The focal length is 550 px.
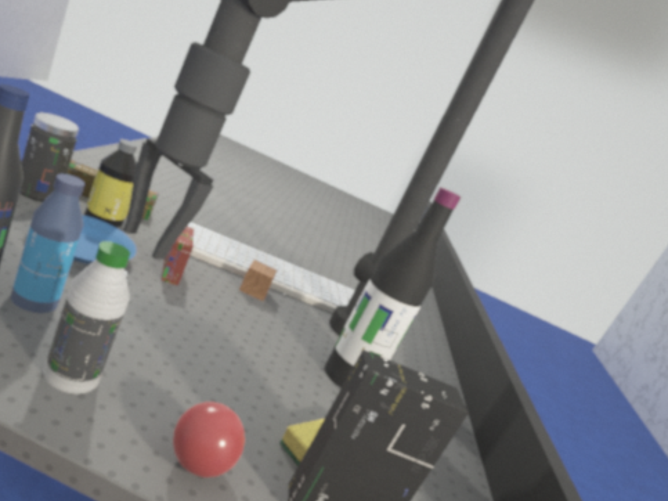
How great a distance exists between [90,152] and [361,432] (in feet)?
3.334

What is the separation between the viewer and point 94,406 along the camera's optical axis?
0.515 meters

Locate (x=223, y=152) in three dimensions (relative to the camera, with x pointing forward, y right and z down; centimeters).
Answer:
(186.3, -38.4, -33.5)

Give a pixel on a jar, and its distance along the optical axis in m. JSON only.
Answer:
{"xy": [46, 154], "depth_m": 0.834}

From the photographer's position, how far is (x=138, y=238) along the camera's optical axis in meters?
0.916

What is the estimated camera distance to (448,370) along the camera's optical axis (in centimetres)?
101.5

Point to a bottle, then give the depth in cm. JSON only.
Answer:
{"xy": [393, 292], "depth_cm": 73.3}

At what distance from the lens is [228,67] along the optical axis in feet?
1.614

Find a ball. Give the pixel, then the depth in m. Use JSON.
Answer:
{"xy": [208, 439], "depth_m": 0.472}

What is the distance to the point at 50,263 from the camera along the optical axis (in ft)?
1.909

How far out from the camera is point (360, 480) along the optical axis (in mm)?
506

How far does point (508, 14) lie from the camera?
78.9 cm

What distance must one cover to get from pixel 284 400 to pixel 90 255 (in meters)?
0.359

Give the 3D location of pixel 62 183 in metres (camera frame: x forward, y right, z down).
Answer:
(0.564, -0.294, -0.073)

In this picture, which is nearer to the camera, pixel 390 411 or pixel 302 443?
pixel 390 411

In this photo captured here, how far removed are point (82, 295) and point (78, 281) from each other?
0.053ft

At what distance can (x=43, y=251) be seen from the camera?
0.574 metres

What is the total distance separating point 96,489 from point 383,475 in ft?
0.833

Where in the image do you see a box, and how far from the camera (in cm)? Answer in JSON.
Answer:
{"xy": [177, 258], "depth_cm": 80.6}
